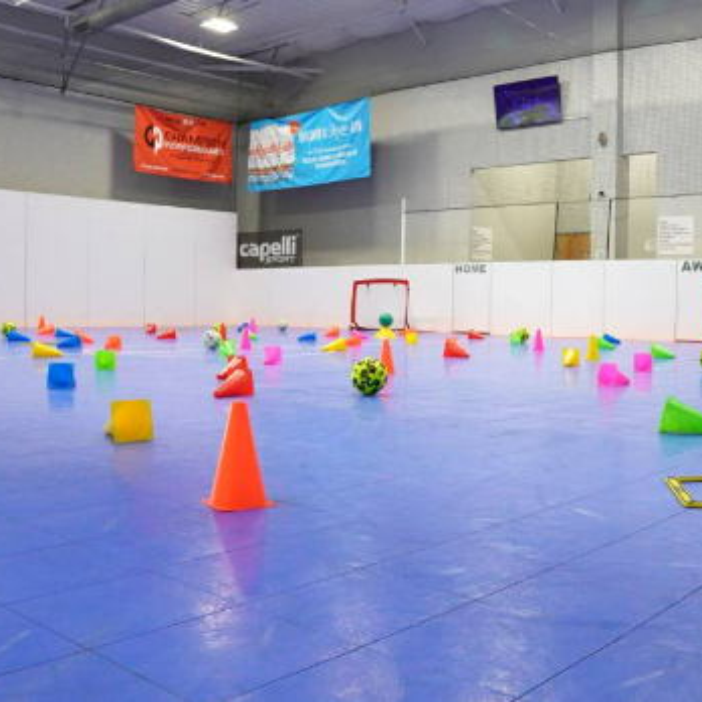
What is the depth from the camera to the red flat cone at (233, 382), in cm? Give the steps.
Edges: (214, 390), (254, 390)
Real span parallel to the image plane ≈ 34.1 cm
Span in the image = 254 − 214 = 40 px
Focal length ≈ 840 px
Depth = focal length × real span ÷ span in the image = 840 × 34.1 ÷ 40 = 716.1 cm
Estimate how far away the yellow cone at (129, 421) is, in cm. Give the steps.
Edges: (104, 427), (153, 427)
Real span parallel to the image plane ≈ 27.3 cm
Span in the image = 153 − 104 = 49 px
Depth = focal length × real span ÷ span in the image = 840 × 27.3 ÷ 49 = 468.0 cm
